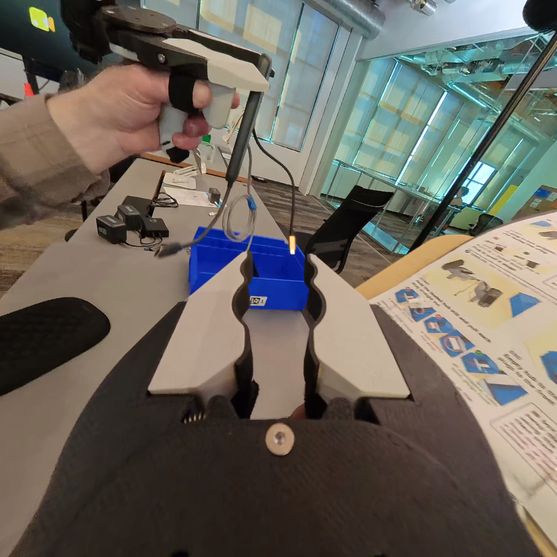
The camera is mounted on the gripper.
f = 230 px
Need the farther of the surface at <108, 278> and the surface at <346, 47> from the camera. surface at <346, 47>
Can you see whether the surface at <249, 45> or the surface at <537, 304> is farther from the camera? surface at <249, 45>
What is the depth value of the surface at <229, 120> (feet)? 12.9
